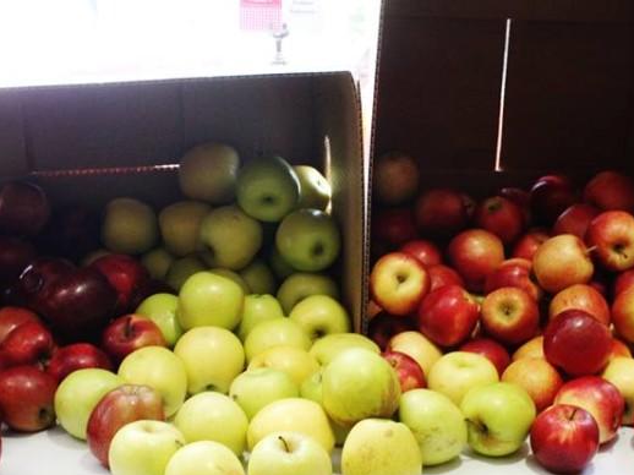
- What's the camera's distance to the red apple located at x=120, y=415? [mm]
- 1221 mm.
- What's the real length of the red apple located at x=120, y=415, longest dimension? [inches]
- 2.8 in.
